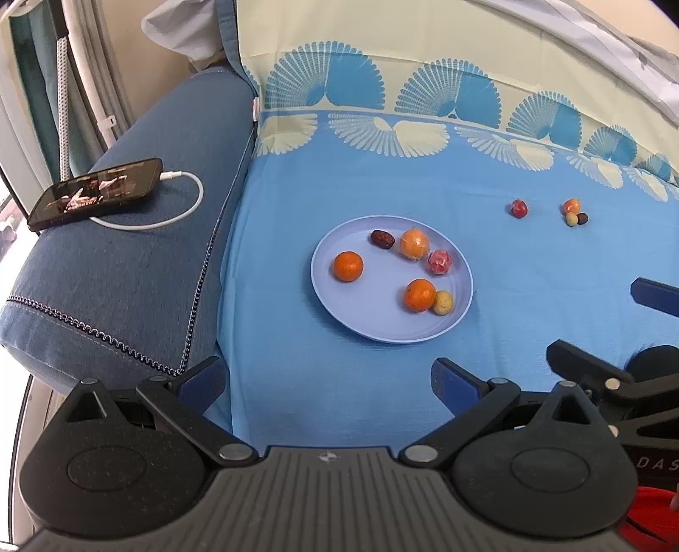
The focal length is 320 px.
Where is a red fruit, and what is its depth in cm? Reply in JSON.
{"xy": [520, 209], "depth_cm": 45.5}
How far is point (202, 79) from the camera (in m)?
0.51
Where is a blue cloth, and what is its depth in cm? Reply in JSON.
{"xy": [307, 382], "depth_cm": 30.5}
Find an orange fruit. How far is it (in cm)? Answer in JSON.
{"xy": [420, 292], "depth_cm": 33.7}
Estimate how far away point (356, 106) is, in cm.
62.1
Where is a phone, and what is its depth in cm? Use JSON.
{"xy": [105, 192], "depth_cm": 24.1}
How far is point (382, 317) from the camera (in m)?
0.35
